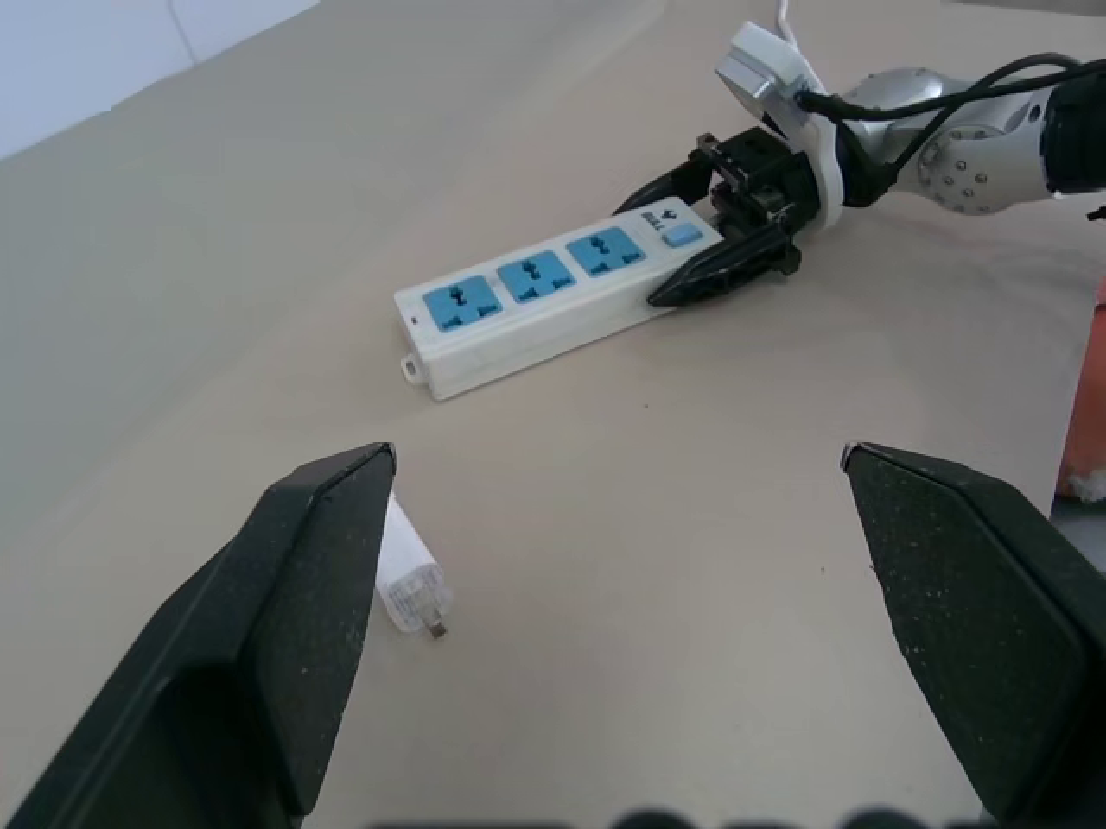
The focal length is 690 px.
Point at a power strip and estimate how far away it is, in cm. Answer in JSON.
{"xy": [546, 297], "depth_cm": 33.7}
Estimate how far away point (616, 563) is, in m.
0.271
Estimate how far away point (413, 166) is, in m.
0.482
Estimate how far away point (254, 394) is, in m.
0.346
